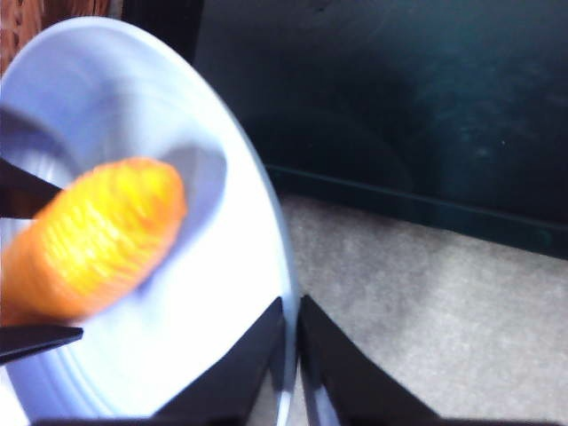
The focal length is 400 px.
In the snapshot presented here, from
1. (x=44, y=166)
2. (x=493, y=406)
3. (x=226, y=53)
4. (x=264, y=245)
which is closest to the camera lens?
(x=264, y=245)

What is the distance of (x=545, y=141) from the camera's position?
138mm

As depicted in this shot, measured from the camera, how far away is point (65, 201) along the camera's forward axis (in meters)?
0.134

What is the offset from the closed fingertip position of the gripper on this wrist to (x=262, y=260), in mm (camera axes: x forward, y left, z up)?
(6, 10, 14)

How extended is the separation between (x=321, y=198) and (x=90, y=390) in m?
0.134

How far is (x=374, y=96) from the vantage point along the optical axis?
16.9cm

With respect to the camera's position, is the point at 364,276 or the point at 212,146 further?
the point at 364,276

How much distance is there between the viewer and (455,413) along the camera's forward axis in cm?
15.7

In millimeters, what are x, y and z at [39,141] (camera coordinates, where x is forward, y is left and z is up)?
(177, 111, 31)

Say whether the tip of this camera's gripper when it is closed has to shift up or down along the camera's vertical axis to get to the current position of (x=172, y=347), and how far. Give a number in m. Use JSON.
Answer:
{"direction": "down", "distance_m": 0.024}

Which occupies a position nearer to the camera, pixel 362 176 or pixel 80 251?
pixel 80 251

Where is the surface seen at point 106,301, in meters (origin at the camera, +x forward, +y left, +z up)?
(0.141, 0.065, -0.031)

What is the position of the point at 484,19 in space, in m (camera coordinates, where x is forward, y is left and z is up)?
(0.147, -0.070, 0.070)

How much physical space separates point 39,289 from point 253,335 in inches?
3.41

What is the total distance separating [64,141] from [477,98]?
0.171m

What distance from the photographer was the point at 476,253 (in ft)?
0.499

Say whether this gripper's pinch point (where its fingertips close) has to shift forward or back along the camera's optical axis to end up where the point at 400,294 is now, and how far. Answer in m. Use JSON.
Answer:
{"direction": "forward", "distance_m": 0.044}

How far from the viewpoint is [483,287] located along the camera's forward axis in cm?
15.1

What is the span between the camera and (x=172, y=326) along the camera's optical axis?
159 mm

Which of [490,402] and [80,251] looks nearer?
[80,251]

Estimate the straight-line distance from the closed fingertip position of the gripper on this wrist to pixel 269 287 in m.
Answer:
0.011

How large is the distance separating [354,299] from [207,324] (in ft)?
0.218

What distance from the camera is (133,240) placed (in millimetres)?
129

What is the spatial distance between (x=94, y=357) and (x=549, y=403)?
184 millimetres

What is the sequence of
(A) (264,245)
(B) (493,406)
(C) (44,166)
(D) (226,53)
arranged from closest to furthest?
(A) (264,245) < (B) (493,406) < (C) (44,166) < (D) (226,53)

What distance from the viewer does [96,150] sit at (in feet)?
0.555
